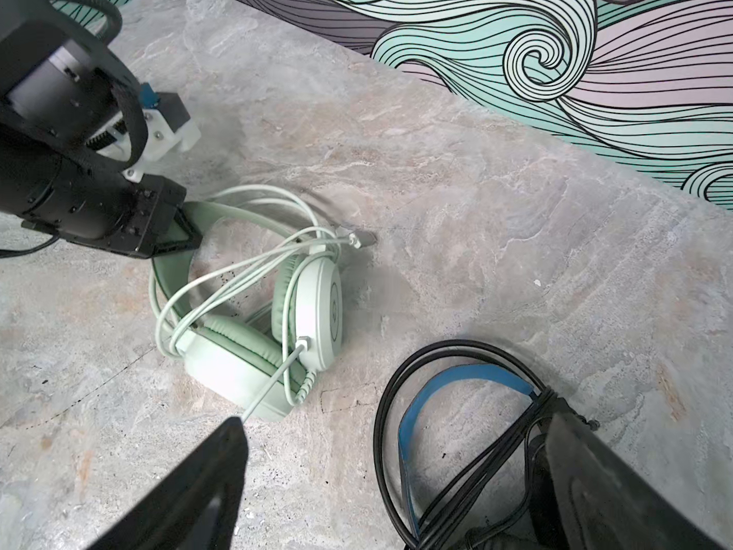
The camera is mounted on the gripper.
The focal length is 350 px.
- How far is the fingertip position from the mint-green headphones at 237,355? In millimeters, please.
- 219 mm
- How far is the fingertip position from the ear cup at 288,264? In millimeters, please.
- 233 mm
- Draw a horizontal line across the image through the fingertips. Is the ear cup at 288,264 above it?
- yes
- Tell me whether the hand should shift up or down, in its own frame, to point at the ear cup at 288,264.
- down
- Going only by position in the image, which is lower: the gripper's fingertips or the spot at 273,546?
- the spot at 273,546
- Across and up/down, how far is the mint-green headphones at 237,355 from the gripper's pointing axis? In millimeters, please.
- left by 122 mm, down by 112 mm
